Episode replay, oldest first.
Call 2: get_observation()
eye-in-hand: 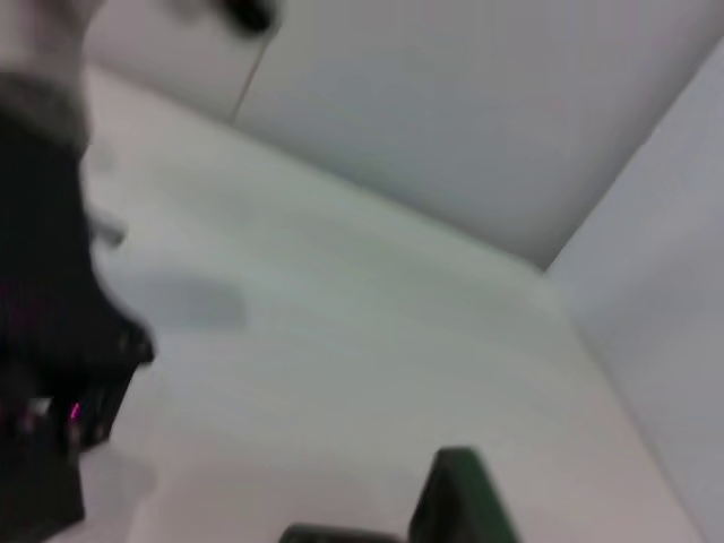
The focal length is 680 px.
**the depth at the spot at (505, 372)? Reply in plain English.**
The camera is separated from the spot at (505, 372) by 58.9 cm.

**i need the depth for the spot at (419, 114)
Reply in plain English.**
The spot at (419, 114) lies at roughly 74.6 cm from the camera.

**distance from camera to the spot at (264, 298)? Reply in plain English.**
The spot at (264, 298) has a depth from the camera of 49.4 cm.

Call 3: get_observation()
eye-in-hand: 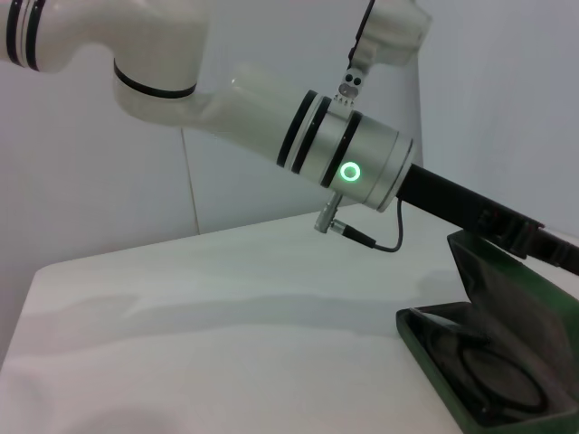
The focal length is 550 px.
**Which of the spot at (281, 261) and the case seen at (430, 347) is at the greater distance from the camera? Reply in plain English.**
Ranking the spot at (281, 261) and the case seen at (430, 347) by depth, the farther comes out as the spot at (281, 261).

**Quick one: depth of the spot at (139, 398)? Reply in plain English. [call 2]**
From where the picture was taken, the spot at (139, 398) is about 36.2 cm away.

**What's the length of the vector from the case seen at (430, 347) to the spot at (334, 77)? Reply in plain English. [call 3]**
Going straight from the case seen at (430, 347) to the spot at (334, 77) covers 49.1 cm.

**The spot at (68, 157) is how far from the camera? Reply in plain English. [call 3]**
From the lens, the spot at (68, 157) is about 70.0 cm away.

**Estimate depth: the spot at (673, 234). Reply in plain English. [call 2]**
The depth at the spot at (673, 234) is 67.6 cm.

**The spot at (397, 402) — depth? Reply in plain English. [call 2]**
The spot at (397, 402) is at a depth of 47.5 cm.

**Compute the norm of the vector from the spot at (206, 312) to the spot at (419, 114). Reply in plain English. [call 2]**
The spot at (206, 312) and the spot at (419, 114) are 39.4 cm apart.

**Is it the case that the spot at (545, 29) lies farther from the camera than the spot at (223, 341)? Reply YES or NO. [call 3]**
YES.

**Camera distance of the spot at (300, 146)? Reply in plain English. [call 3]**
The range from the camera to the spot at (300, 146) is 36.7 cm.

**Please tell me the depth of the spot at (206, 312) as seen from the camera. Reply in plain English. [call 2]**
The depth of the spot at (206, 312) is 44.5 cm.

